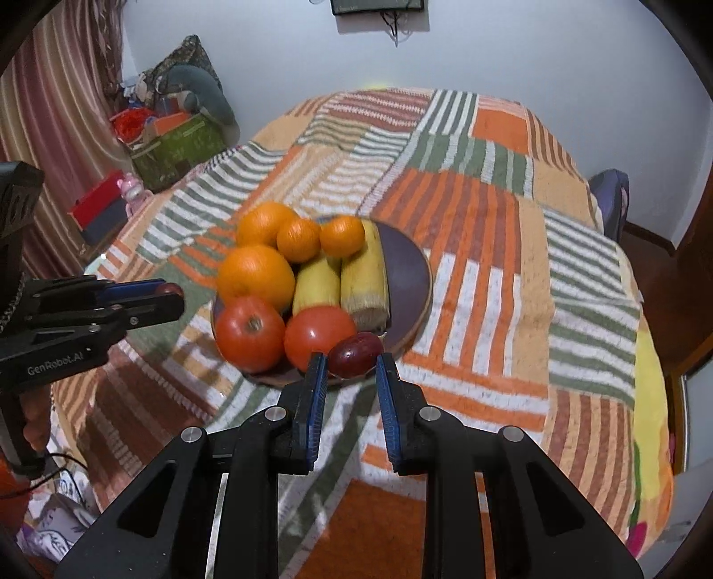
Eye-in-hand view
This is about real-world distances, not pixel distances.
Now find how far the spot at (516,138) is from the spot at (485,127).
2.6 in

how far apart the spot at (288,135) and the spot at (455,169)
12.7 in

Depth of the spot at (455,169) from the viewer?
14.0 in

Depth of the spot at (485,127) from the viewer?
16.3 in

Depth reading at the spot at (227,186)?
15.7 in

